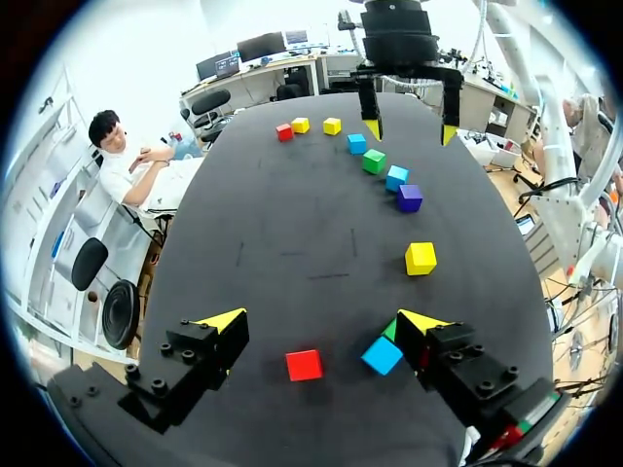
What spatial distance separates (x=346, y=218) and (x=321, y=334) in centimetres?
16.6

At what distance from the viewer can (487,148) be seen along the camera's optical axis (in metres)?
1.268

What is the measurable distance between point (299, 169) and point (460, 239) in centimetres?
30.9

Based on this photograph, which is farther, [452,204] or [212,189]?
[212,189]

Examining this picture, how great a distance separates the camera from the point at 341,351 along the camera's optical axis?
20.3 cm

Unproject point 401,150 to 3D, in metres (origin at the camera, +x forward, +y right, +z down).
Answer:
(0.385, 0.171, -0.188)

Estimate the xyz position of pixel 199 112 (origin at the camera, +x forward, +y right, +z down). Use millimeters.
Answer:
(1127, -921, -951)

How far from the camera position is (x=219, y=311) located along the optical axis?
9.40 inches

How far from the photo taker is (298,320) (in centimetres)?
22.7

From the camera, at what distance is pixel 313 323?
0.224 meters

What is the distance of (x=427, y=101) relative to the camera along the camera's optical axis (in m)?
1.765

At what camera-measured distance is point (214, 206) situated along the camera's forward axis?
0.349 metres

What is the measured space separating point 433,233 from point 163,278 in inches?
17.57

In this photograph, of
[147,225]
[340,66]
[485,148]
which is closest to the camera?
[147,225]

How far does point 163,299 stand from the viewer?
0.252m

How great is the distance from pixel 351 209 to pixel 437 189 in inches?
6.59

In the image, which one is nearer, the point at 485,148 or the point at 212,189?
the point at 212,189

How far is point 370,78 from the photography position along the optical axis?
0.607 ft

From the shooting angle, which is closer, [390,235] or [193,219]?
[390,235]

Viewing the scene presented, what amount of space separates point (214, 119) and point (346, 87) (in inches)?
66.05

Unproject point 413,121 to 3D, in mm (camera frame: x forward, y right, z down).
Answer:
(462, 256, -327)

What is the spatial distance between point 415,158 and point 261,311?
15.51 inches

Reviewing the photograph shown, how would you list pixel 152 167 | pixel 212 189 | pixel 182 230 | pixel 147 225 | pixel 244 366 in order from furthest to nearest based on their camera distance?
1. pixel 147 225
2. pixel 152 167
3. pixel 212 189
4. pixel 182 230
5. pixel 244 366
